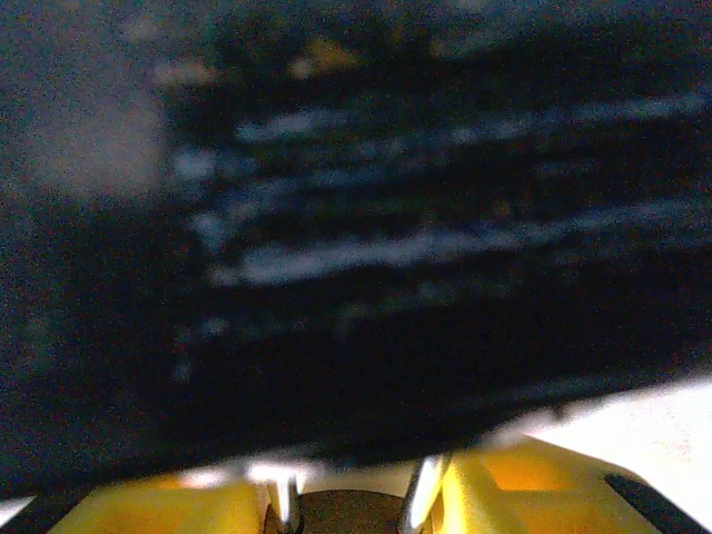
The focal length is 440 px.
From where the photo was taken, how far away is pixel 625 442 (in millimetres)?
102

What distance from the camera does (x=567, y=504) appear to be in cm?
6.0

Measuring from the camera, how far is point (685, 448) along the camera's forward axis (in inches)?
4.03

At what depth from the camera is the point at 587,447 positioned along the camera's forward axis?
0.102 meters

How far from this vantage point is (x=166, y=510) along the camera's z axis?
0.059 m

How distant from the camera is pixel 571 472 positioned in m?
0.067

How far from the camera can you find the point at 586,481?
0.063 m
